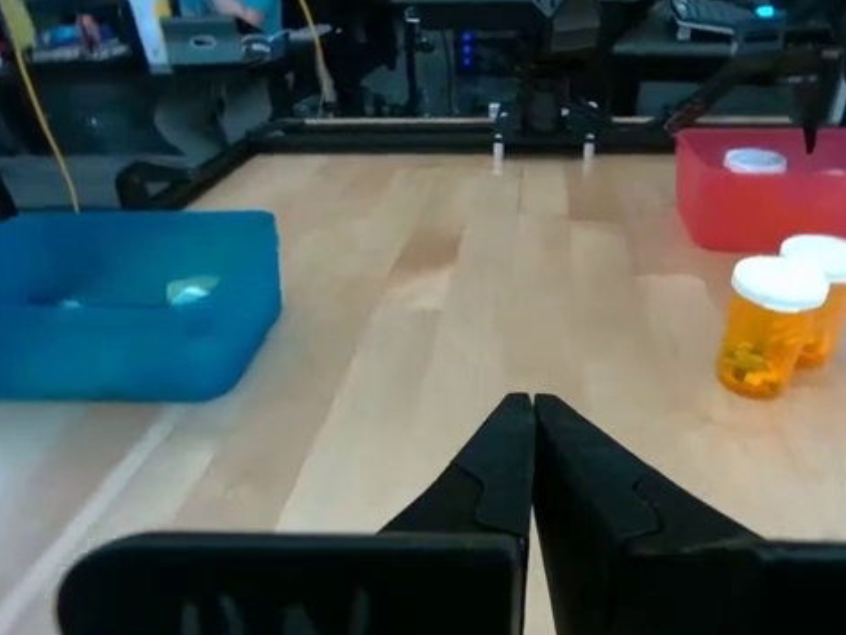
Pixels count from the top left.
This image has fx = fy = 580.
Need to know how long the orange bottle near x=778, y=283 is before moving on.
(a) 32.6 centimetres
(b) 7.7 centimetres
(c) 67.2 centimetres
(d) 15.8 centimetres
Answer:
b
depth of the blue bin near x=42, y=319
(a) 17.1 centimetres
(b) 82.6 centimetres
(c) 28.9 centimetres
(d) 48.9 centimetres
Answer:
c
